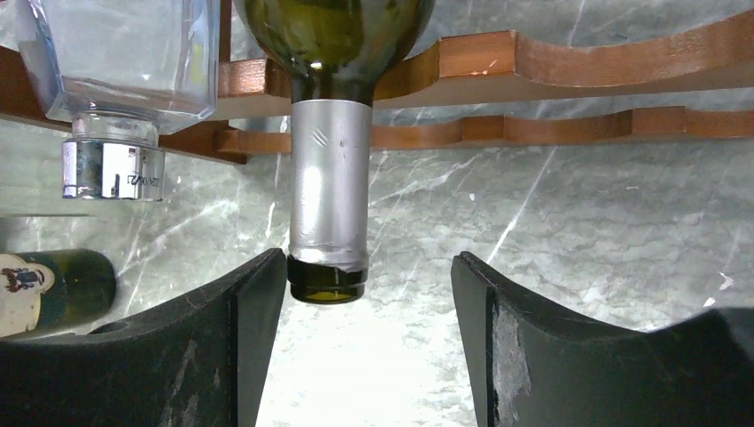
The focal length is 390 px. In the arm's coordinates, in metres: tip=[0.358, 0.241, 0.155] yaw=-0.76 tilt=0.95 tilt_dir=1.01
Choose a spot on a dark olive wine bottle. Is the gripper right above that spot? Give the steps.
Dark olive wine bottle: at (336, 40)
Where the gripper would land: (369, 260)
Error right in the image ≈ 0.000 m
Error up in the image ≈ 0.071 m
Image right, in the arm's axes = (cos(yaw), sin(yaw)) = (cos(-0.76), sin(-0.76)) = (0.725, -0.689)
Image up, in the arm's axes = (-sin(yaw), cos(yaw)) = (0.689, 0.725)
Move = error right × image right + error up × image up = 0.000 × (0.725, -0.689) + 0.071 × (0.689, 0.725) = (0.049, 0.051) m
Goal = tip + move = (0.358, 0.241) + (0.049, 0.051) = (0.407, 0.292) m
Distance to move = √(0.049² + 0.051²) = 0.071 m
Lined up (within 0.02 m)? 0.071 ≥ 0.02, so no
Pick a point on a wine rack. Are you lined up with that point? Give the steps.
Wine rack: at (491, 67)
Where the gripper would land: (369, 260)
Error right in the image ≈ 0.047 m
Error up in the image ≈ 0.067 m
Image right, in the arm's axes = (cos(yaw), sin(yaw)) = (cos(-0.76), sin(-0.76)) = (0.725, -0.689)
Image up, in the arm's axes = (-sin(yaw), cos(yaw)) = (0.689, 0.725)
Move = error right × image right + error up × image up = 0.047 × (0.725, -0.689) + 0.067 × (0.689, 0.725) = (0.080, 0.016) m
Goal = tip + move = (0.358, 0.241) + (0.080, 0.016) = (0.438, 0.257) m
Distance to move = √(0.080² + 0.016²) = 0.082 m
Lined up (within 0.02 m)? 0.082 ≥ 0.02, so no
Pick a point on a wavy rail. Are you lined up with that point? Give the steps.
Wavy rail: at (639, 124)
Where the gripper would land: (369, 260)
Error right in the image ≈ 0.127 m
Error up in the image ≈ 0.071 m
Image right, in the arm's axes = (cos(yaw), sin(yaw)) = (cos(-0.76), sin(-0.76)) = (0.725, -0.689)
Image up, in the arm's axes = (-sin(yaw), cos(yaw)) = (0.689, 0.725)
Move = error right × image right + error up × image up = 0.127 × (0.725, -0.689) + 0.071 × (0.689, 0.725) = (0.141, -0.036) m
Goal = tip + move = (0.358, 0.241) + (0.141, -0.036) = (0.499, 0.205) m
Distance to move = √(0.141² + (-0.036)²) = 0.146 m
Lined up (within 0.02 m)? 0.146 ≥ 0.02, so no
